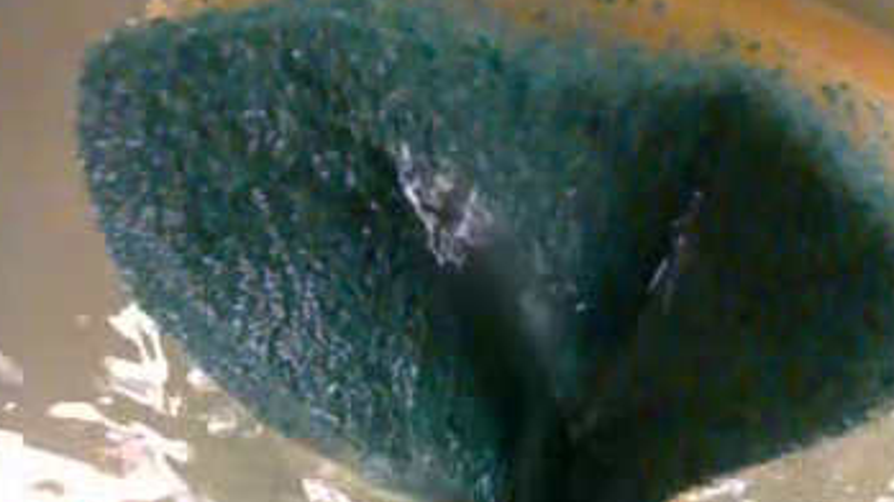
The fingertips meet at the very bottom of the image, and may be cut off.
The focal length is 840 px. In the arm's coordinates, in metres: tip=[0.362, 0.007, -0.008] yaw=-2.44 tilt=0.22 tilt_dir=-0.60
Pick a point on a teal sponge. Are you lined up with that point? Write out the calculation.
Teal sponge: at (536, 257)
Going straight down, the gripper lands at: (550, 499)
Offset right in the picture ≈ -0.001 m
Offset up in the picture ≈ 0.031 m
Picture right, in the arm's axes = (cos(yaw), sin(yaw)) = (cos(-2.44), sin(-2.44)) = (-0.764, -0.645)
Picture up, in the arm's axes = (-sin(yaw), cos(yaw)) = (0.645, -0.764)
Move = offset right × picture right + offset up × picture up = -0.001 × (-0.764, -0.645) + 0.031 × (0.645, -0.764) = (0.021, -0.023) m
Goal = tip + move = (0.362, 0.007) + (0.021, -0.023) = (0.383, -0.016) m
Distance to move = √(0.021² + (-0.023)²) = 0.031 m
Lined up (within 0.02 m)? 0.031 ≥ 0.02, so no
